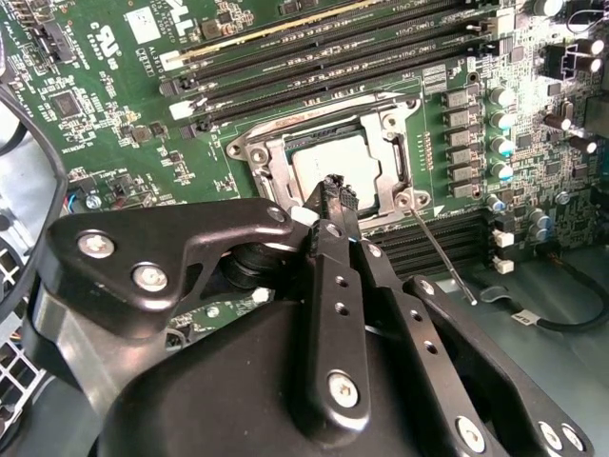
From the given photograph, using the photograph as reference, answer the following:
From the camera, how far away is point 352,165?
199 millimetres

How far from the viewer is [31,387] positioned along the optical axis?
22.4cm

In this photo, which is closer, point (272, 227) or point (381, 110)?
point (272, 227)

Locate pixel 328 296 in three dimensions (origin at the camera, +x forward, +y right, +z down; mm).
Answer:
(87, 6, 16)

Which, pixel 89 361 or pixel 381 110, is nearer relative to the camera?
pixel 89 361

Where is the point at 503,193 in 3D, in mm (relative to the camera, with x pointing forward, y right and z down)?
(216, 116, -19)

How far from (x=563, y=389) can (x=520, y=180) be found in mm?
110

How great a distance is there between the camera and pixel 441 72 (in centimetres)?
18.4

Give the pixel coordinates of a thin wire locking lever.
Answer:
(442, 255)

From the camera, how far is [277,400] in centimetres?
6.6

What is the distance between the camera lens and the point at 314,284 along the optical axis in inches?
3.61

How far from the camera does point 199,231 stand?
9.1 cm

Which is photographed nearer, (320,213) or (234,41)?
(320,213)

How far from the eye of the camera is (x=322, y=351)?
2.78 inches

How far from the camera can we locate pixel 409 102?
0.191 metres

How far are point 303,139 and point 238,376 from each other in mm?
147
